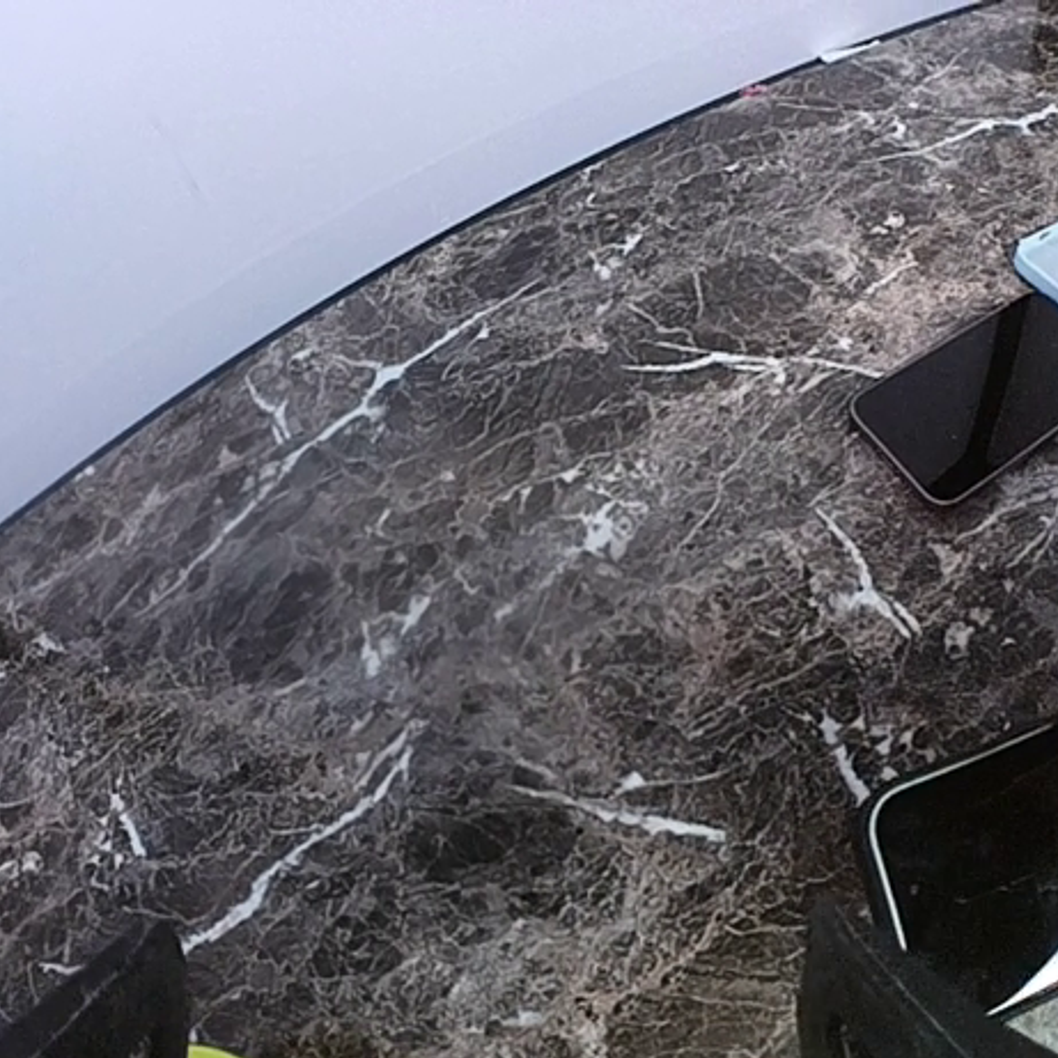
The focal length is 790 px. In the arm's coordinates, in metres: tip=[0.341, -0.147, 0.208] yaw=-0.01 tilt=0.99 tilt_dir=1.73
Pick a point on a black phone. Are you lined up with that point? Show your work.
Black phone: at (988, 395)
Where the gripper would land if it went straight down: (631, 973)
Error right in the picture: about 0.198 m
Error up in the picture: about 0.220 m
Picture right, in the arm's axes = (cos(yaw), sin(yaw)) = (cos(-0.01), sin(-0.01)) = (1.000, -0.010)
Picture up, in the arm's axes = (-sin(yaw), cos(yaw)) = (0.010, 1.000)
Move = error right * picture right + error up * picture up = 0.198 * (1.000, -0.010) + 0.220 * (0.010, 1.000) = (0.200, 0.218) m
New position = tip + move = (0.341, -0.147) + (0.200, 0.218) = (0.541, 0.071) m
Distance to move = sqrt(0.200^2 + 0.218^2) = 0.296 m
Lined up (within 0.02 m)? 0.296 >= 0.02, so no
